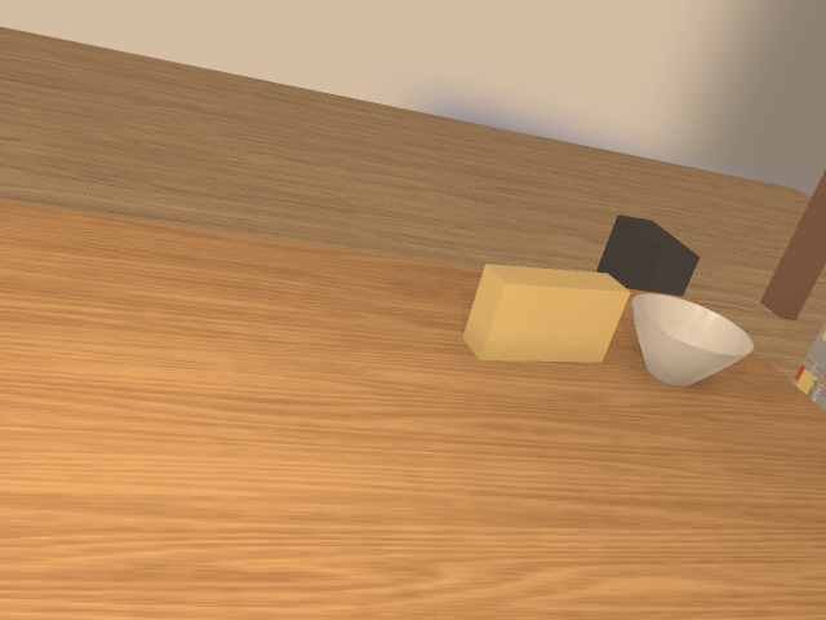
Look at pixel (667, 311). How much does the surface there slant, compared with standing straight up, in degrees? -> ~31 deg
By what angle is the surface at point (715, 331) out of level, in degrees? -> ~60 deg
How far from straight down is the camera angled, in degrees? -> ~65 deg
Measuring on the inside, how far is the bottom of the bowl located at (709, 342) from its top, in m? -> ~0.076 m
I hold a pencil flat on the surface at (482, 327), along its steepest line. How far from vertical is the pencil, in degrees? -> ~0 deg
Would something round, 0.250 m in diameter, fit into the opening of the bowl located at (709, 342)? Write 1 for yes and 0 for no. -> 0
